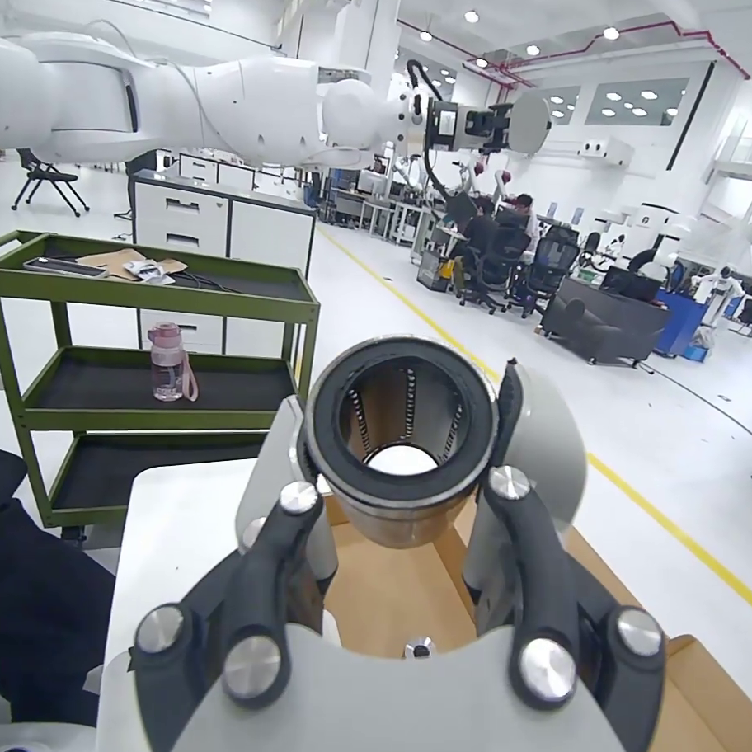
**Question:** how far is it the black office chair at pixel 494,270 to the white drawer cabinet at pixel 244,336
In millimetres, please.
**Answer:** approx. 3343 mm

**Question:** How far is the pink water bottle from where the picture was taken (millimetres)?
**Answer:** approx. 1072 mm

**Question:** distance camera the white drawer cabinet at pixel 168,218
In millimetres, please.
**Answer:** approx. 1509 mm

